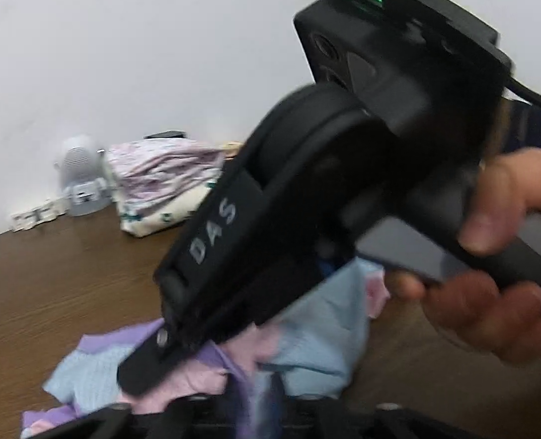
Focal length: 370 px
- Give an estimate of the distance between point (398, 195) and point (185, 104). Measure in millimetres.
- 641 mm.
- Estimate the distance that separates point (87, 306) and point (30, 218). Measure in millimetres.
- 336 mm.
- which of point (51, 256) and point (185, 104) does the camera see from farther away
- Point (185, 104).
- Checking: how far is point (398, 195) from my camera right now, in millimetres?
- 118 mm.
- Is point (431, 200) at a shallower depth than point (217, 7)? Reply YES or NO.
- YES.
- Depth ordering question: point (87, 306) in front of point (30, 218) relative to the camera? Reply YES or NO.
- YES.
